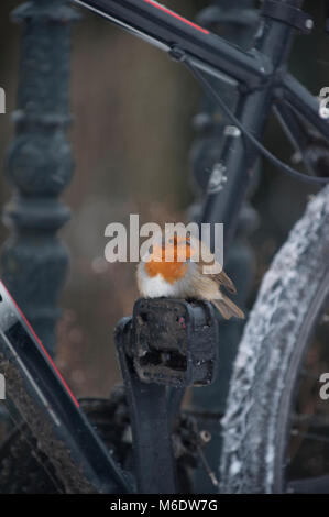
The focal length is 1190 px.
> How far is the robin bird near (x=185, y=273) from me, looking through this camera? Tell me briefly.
From where the picture was taken, the robin bird near (x=185, y=273) is about 122.1 cm away.
